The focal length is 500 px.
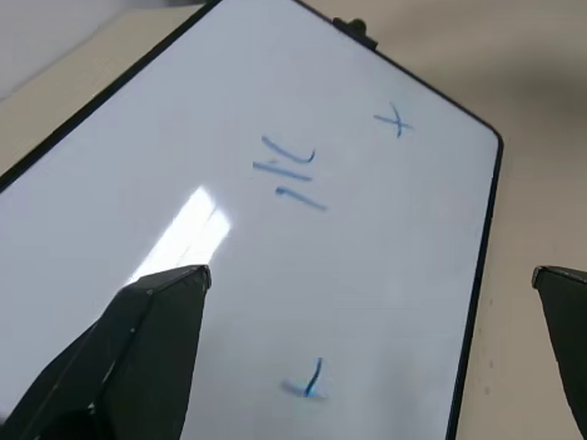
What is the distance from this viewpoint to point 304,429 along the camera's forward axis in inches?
7.12

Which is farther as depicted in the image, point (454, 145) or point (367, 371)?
point (454, 145)

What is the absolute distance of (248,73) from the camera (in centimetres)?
28.2

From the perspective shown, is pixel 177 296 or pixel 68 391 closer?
pixel 68 391

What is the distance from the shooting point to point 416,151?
302mm

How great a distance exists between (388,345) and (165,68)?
17.7 cm

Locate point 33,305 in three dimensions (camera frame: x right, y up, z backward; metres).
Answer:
(-0.088, -0.029, -0.171)

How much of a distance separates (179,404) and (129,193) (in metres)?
0.14

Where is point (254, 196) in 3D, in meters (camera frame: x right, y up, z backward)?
(-0.018, 0.011, -0.238)

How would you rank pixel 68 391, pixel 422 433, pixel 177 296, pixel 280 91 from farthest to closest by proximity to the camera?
pixel 280 91 → pixel 422 433 → pixel 177 296 → pixel 68 391

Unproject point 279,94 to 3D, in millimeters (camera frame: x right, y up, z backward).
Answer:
(-7, 71, -284)

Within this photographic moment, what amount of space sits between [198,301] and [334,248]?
0.463 feet

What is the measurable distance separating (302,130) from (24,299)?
0.16m

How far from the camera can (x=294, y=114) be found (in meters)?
0.28

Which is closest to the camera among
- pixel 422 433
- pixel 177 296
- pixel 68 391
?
pixel 68 391

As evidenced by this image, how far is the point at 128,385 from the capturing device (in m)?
0.07

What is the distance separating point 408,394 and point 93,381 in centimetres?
16.9

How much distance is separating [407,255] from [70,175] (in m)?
0.16

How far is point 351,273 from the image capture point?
0.758 ft

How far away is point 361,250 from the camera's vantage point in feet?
0.79

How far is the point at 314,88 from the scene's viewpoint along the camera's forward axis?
0.978ft

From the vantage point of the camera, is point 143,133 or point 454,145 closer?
point 143,133

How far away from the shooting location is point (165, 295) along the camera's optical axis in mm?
80
